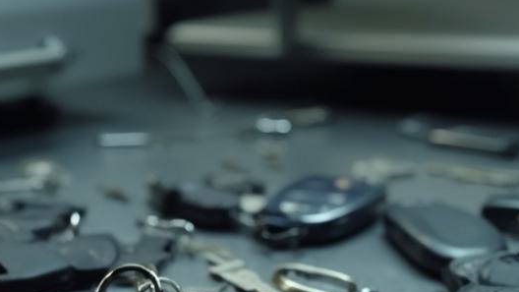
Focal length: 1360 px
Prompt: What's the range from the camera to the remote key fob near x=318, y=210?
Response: 49.0 cm

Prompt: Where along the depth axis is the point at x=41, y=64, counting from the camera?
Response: 62.1 cm

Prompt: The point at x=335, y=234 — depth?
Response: 48.8 cm

